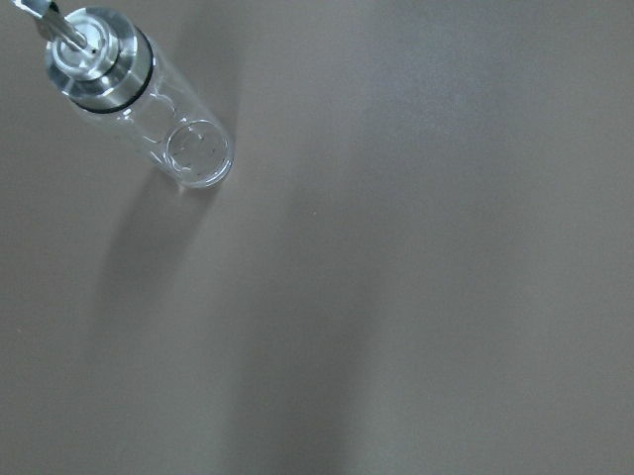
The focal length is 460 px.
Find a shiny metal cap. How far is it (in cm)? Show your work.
Pixel: (102, 76)
Edge pixels: (64, 94), (133, 25)
Size in the image = √((133 - 64)² + (94 - 25)²) = 98 px
True size ≈ 5.0 cm
Depth = focal length × true size / size in the image = 460 × 5.0 / 98 = 23.5 cm
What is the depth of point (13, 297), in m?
0.392
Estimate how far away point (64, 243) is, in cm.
39.4
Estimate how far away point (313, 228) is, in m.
0.380
